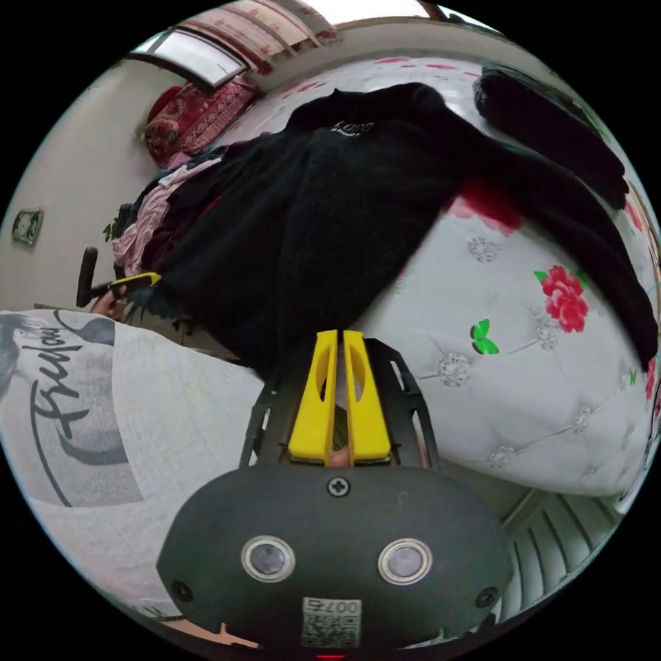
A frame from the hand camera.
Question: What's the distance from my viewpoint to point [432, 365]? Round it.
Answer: 21cm

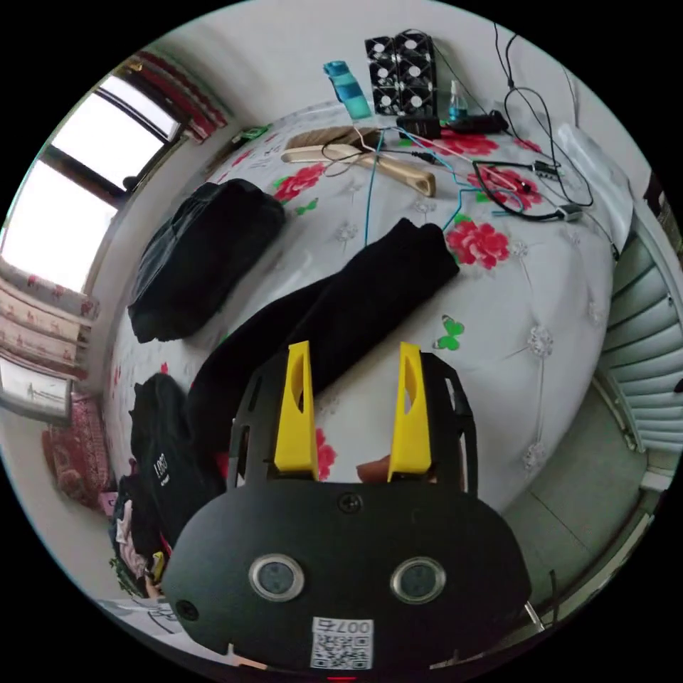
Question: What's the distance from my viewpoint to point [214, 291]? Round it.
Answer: 36cm

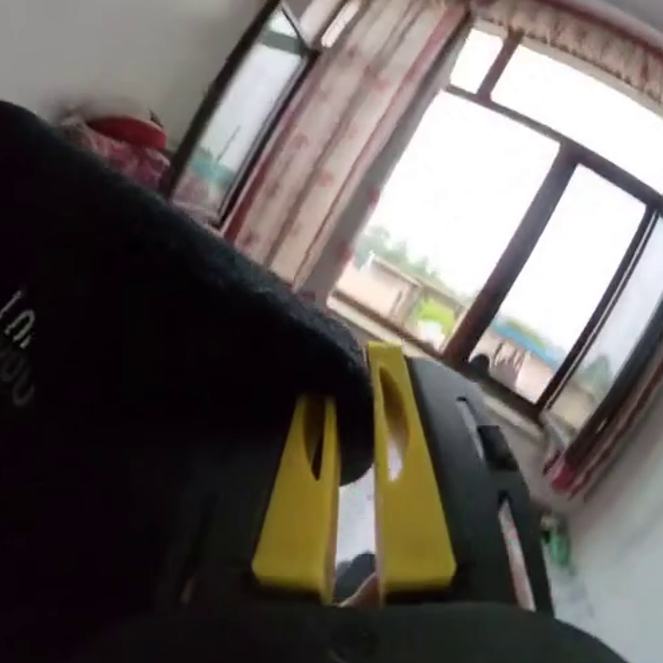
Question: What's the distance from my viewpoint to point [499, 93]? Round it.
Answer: 224cm

